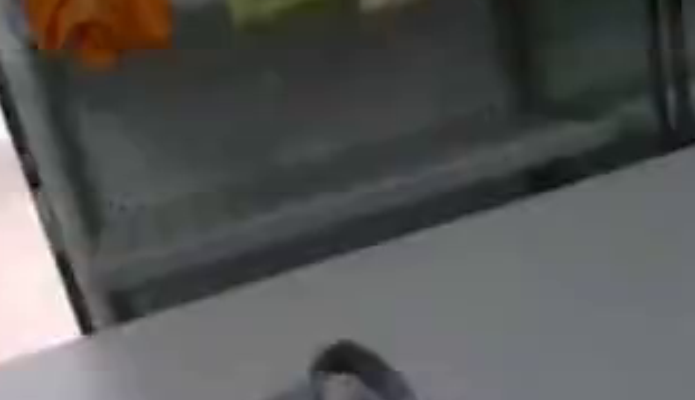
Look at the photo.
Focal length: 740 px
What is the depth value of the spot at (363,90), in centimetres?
152.5 cm
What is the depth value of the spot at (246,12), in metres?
1.078 m
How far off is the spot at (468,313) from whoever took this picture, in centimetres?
44.3 cm
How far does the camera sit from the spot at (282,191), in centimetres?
129.2 cm
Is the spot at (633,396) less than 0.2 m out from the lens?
nope
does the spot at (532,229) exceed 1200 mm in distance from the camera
nope
